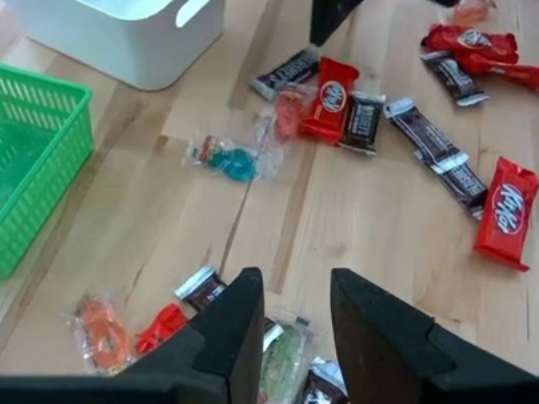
Give the horizontal direction the red wrapper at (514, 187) has to move in to be centred in the image.
Left.
When the red-wrapped candy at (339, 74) is moved to the red wrapper, does it go right or left in the photo?
Right.
If the robot picked up the red wrapper and carried it over to the red-wrapped candy, would it move up or down in the image?
Up.
